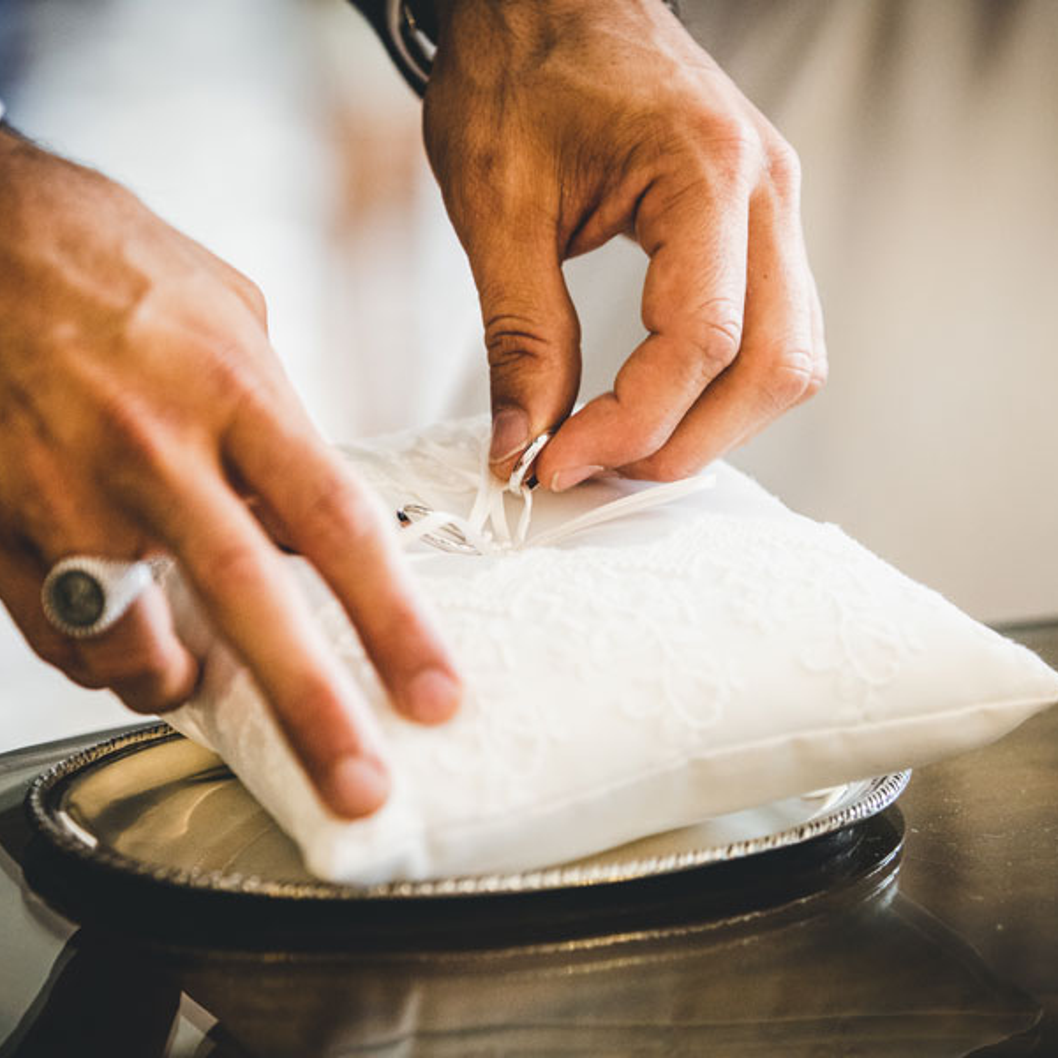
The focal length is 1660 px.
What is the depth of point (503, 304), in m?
0.589
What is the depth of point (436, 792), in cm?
37.3
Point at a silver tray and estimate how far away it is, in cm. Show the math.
Location: (247, 852)
Endpoints: (36, 817), (882, 810)
Span in the image = √((882 - 36)² + (817 - 810)²) = 846 px
Actual span ≈ 22.0 cm
Distance = focal length · actual span / span in the image = 1660 · 22.0 / 846 = 43.2 cm
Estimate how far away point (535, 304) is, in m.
0.582
